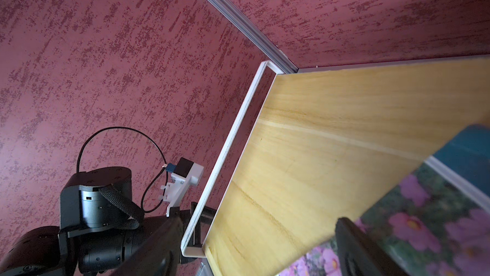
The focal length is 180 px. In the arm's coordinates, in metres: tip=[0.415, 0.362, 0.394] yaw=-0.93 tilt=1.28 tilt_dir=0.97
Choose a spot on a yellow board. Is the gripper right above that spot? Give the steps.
Yellow board: pixel (347, 130)
Where the gripper would land: (305, 241)
Offset right in the picture: about 0.046 m
Offset up in the picture: about 0.057 m
Picture right, in the arm's axes = (cos(yaw), sin(yaw)) = (cos(-0.93), sin(-0.93)) = (0.598, -0.802)
Picture up, in the arm's axes = (-sin(yaw), cos(yaw)) = (0.802, 0.598)
Move = offset right * picture right + offset up * picture up = 0.046 * (0.598, -0.802) + 0.057 * (0.802, 0.598) = (0.073, -0.003) m
New position = tip + move = (0.415, 0.362) + (0.073, -0.003) = (0.488, 0.359) m
Length of the move = sqrt(0.073^2 + (-0.003)^2) = 0.073 m
Lined up (within 0.02 m)? 0.073 >= 0.02, so no
